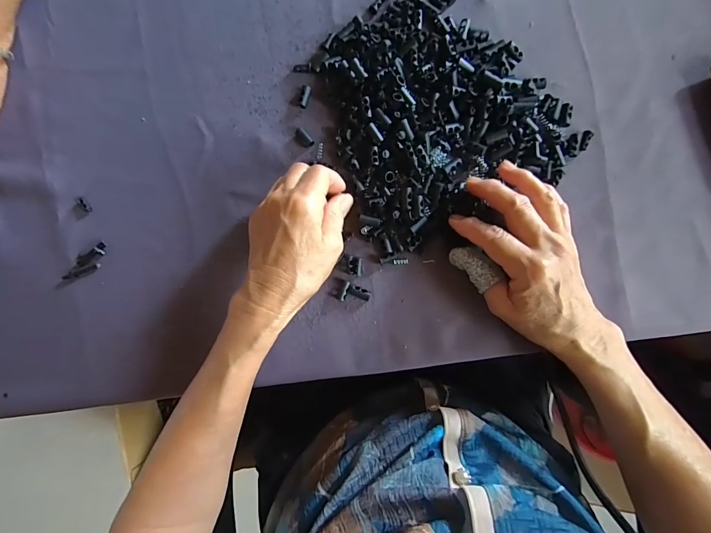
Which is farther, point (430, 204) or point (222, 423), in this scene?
point (430, 204)

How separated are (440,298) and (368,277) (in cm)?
6.5

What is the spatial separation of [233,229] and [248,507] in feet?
0.961

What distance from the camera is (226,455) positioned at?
26.9 centimetres

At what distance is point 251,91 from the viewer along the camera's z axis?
1.078 feet

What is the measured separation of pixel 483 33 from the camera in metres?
0.307

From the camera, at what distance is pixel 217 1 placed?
0.335 meters

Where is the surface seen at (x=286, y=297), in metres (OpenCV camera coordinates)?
(-0.049, 0.021, 0.246)

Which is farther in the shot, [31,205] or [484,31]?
[31,205]

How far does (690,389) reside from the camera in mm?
571

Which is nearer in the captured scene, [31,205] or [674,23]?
[674,23]

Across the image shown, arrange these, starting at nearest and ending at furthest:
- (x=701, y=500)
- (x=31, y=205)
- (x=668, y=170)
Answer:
(x=701, y=500) < (x=668, y=170) < (x=31, y=205)

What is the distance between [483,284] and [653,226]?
15.8cm

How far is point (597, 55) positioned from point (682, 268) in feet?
0.644

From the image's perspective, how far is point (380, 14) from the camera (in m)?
0.316

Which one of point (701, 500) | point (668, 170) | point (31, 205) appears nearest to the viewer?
point (701, 500)

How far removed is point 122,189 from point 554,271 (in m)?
0.377

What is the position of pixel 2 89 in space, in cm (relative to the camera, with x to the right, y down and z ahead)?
(-35.3, -17.6, 35.1)

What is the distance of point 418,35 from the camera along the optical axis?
0.995 ft

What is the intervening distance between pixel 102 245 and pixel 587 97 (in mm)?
458

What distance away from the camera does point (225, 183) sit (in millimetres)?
326

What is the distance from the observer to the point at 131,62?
341mm

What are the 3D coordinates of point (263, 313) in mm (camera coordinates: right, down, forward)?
(-64, 33, 246)
